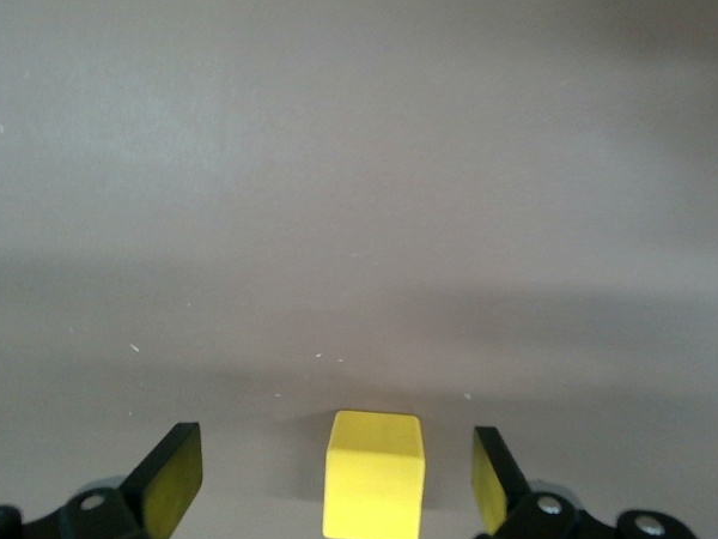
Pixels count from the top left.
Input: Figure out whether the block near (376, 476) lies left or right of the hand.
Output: In this image, the block near (376, 476) sits on the gripper's right.
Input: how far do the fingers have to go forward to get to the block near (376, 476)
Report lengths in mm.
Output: The forward distance from the fingertips along the tool axis to the block near (376, 476) is 55 millimetres.
